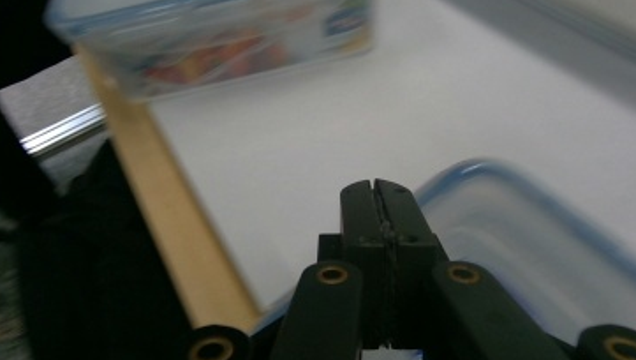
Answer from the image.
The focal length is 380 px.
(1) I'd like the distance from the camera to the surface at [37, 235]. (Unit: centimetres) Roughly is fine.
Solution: The surface at [37, 235] sits 30 centimeters from the camera.
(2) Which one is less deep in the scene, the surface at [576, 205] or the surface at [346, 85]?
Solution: For the surface at [576, 205] versus the surface at [346, 85], closer to the camera is the surface at [576, 205].
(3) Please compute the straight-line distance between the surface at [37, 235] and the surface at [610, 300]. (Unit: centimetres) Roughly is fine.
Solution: The real-world distance between the surface at [37, 235] and the surface at [610, 300] is approximately 37 centimeters.
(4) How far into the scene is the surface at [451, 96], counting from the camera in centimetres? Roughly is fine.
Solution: The depth at the surface at [451, 96] is 24 centimeters.
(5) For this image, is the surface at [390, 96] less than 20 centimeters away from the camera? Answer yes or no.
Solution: no
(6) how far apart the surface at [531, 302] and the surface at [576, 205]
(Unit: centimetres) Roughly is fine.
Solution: In the real scene, the surface at [531, 302] and the surface at [576, 205] are separated by 6 centimeters, point to point.
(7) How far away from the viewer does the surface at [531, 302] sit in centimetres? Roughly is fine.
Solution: Along the camera's viewing axis, the surface at [531, 302] is 17 centimeters out.
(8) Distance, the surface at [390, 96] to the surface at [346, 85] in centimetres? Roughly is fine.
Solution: A straight line from the surface at [390, 96] to the surface at [346, 85] would be 3 centimeters long.
